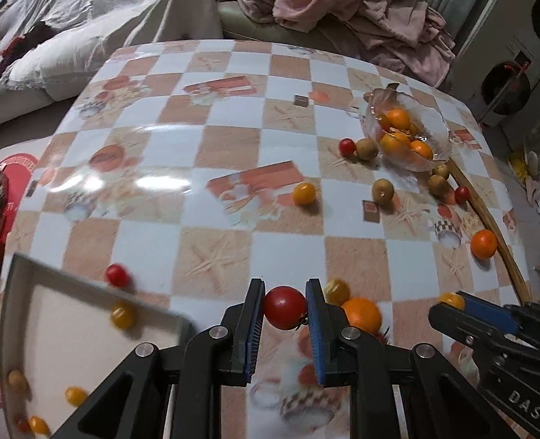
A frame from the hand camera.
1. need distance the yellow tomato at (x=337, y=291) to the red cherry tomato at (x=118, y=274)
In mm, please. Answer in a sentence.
The 3D distance between the yellow tomato at (x=337, y=291) and the red cherry tomato at (x=118, y=274) comes to 181 mm.
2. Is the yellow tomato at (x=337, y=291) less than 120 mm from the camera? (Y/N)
N.
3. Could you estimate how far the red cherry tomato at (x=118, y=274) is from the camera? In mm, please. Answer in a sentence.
The depth of the red cherry tomato at (x=118, y=274) is 172 mm.
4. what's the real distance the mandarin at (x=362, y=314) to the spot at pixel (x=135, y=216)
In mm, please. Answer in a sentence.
The actual distance between the mandarin at (x=362, y=314) and the spot at pixel (x=135, y=216) is close to 217 mm.
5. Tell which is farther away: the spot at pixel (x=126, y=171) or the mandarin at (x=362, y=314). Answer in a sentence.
Seen from the camera, of the spot at pixel (x=126, y=171) and the mandarin at (x=362, y=314) the further one is the spot at pixel (x=126, y=171).
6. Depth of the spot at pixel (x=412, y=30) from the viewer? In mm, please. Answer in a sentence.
The distance between the camera and the spot at pixel (x=412, y=30) comes out to 519 mm.
